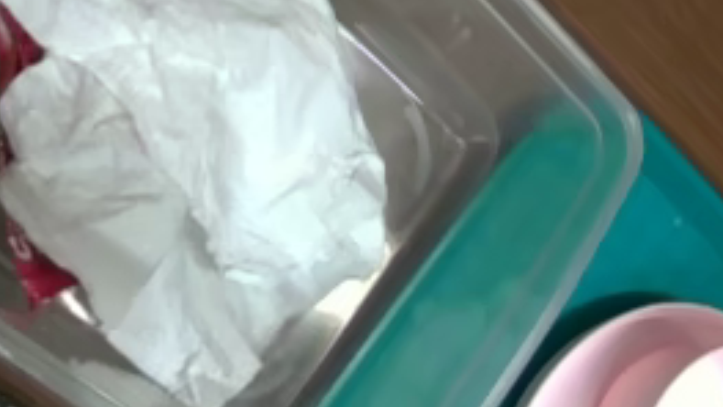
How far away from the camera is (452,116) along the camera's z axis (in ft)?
1.293

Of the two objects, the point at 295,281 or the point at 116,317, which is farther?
the point at 295,281

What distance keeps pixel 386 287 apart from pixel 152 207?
123mm

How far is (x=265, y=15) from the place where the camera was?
30.9 centimetres

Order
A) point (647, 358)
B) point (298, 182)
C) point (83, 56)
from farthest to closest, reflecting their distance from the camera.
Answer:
point (647, 358), point (298, 182), point (83, 56)

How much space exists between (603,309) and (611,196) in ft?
0.467

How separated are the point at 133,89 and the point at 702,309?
0.297 metres

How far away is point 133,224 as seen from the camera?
29.0 centimetres

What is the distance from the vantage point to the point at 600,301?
1.436ft

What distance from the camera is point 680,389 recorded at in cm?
45.3

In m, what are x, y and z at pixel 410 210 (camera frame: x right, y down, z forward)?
(0.021, 0.003, 0.388)

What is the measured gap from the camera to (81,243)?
28.6 centimetres

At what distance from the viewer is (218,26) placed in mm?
299

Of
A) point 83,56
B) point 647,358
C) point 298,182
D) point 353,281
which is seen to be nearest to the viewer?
point 83,56

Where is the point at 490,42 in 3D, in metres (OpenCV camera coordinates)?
(0.046, -0.058, 0.323)

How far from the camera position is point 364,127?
356 millimetres

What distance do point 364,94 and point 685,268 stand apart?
0.647ft

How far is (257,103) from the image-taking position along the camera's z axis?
12.51 inches

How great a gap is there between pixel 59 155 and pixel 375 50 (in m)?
0.150

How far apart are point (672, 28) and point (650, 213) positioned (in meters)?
0.093

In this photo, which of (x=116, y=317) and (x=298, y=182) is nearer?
(x=116, y=317)

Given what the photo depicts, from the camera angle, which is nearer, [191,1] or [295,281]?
[191,1]

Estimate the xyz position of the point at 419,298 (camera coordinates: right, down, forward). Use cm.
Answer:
(2.4, 4.0, 38.2)
